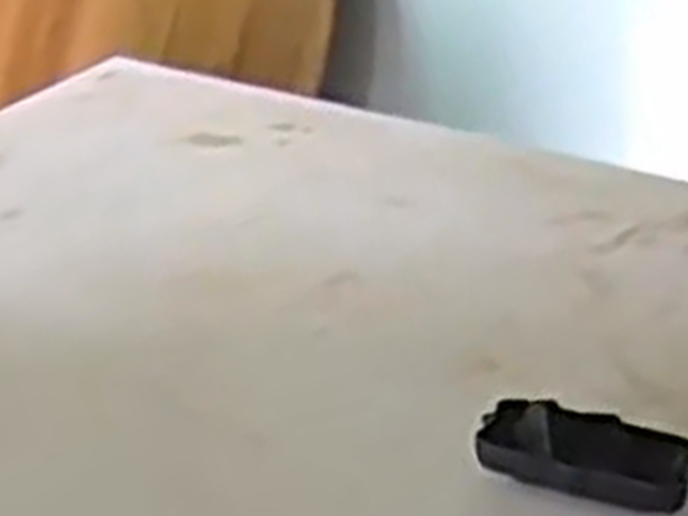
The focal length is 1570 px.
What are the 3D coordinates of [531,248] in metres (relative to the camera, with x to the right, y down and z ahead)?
(0.128, -0.006, 1.073)

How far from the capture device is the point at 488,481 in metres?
0.797

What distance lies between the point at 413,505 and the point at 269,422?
0.107 meters

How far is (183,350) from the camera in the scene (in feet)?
3.015

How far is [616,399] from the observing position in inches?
35.33

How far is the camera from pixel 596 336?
0.961 m

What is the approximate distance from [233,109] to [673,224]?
1.276 feet

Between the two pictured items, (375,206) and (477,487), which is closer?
(477,487)

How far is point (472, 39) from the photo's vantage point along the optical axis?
2.188m

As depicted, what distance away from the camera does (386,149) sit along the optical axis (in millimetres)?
1231

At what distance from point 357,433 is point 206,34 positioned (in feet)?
4.939

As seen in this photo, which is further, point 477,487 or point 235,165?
point 235,165

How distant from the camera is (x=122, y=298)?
3.283ft

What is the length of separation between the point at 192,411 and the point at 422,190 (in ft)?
1.181

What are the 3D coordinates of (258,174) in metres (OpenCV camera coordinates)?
(-0.064, -0.062, 1.199)

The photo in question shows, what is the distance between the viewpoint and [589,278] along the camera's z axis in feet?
3.401

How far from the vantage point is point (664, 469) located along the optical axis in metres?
0.795

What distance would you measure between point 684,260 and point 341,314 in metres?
0.249

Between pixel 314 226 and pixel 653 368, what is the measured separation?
28.1 centimetres

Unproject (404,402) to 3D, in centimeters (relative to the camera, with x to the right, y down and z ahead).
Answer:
(3.4, 8.1, 87.6)
